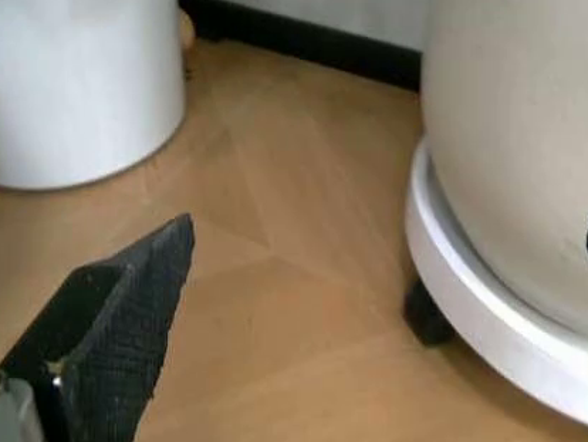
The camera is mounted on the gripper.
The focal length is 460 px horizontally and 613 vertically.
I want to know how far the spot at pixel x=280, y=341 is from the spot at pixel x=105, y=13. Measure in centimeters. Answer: about 38.8 centimeters
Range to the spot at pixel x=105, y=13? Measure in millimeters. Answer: about 611 millimeters
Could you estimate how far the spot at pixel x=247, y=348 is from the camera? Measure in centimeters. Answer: about 49.8 centimeters
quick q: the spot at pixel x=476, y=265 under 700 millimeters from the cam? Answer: yes
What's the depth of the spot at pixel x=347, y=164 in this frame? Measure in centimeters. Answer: about 72.1 centimeters
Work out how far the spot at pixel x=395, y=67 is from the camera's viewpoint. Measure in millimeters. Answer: about 877 millimeters
